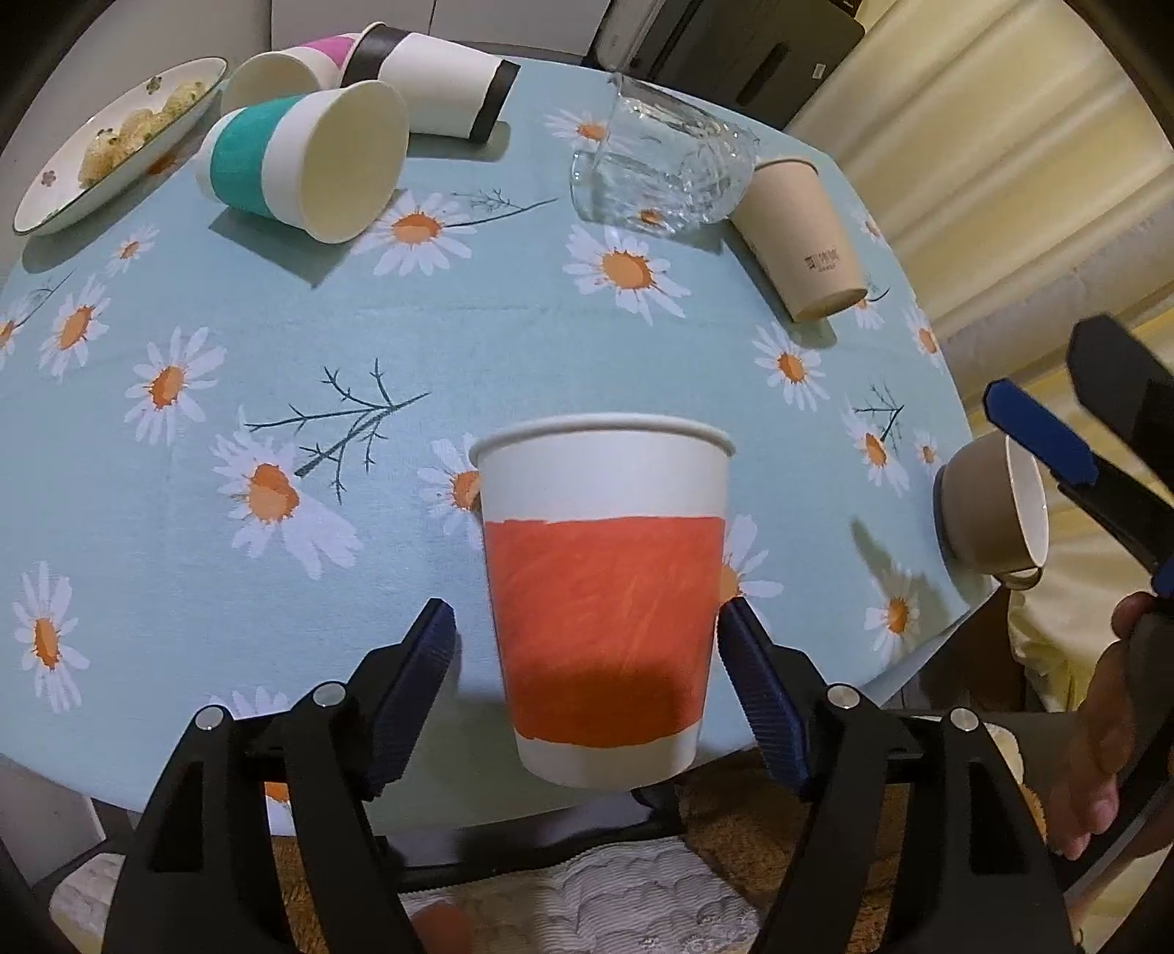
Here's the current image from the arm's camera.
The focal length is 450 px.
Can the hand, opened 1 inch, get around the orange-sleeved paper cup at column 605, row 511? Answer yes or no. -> no
